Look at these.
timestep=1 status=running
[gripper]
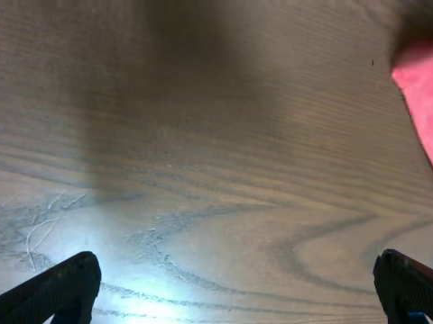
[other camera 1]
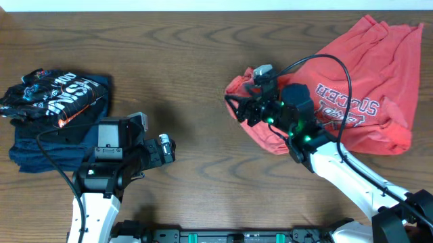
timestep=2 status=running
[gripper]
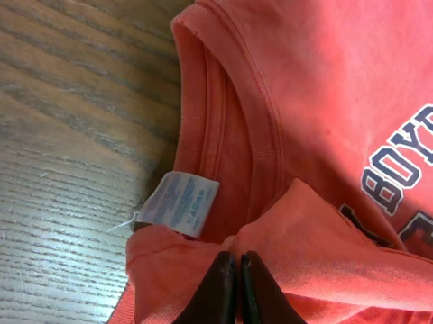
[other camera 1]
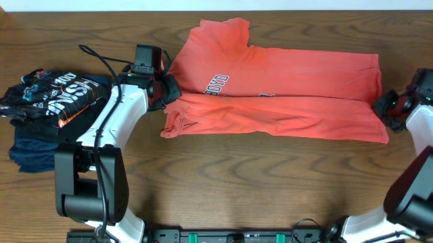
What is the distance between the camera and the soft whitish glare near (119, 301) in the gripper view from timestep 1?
It's roughly 21cm from the lens.

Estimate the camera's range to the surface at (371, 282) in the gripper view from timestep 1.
Its depth is about 27cm.

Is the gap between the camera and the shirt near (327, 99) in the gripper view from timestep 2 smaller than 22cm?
Yes.

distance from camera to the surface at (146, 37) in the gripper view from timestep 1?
Its depth is about 21cm.

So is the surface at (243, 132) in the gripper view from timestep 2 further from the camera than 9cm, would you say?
Yes.

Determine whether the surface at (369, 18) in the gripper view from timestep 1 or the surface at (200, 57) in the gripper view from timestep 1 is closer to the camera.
the surface at (200, 57) in the gripper view from timestep 1

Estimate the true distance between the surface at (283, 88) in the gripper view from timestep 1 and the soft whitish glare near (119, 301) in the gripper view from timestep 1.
Somewhere around 20cm.

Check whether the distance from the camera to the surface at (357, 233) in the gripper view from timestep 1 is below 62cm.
Yes.

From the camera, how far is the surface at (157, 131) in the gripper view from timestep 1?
21cm, roughly.

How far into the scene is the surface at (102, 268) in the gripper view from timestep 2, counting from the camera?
Somewhere near 16cm.

